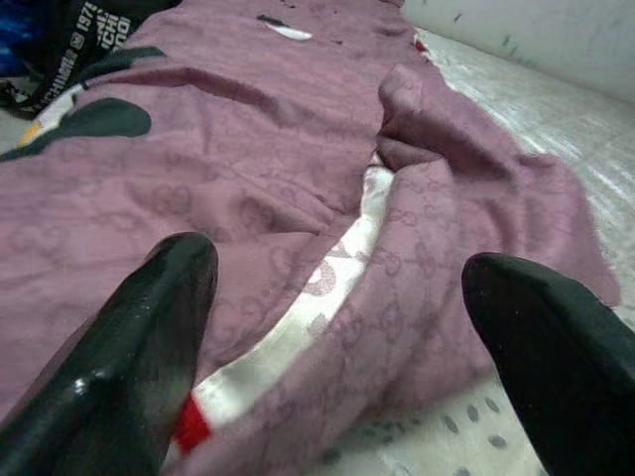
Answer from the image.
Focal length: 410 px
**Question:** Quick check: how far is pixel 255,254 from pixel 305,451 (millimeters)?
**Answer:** 58 mm.

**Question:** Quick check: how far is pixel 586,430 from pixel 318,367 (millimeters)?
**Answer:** 51 mm.

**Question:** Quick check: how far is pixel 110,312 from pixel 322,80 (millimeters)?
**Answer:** 415 mm.

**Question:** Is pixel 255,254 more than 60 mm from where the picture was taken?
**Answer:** Yes.

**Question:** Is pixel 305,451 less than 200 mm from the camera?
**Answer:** Yes.

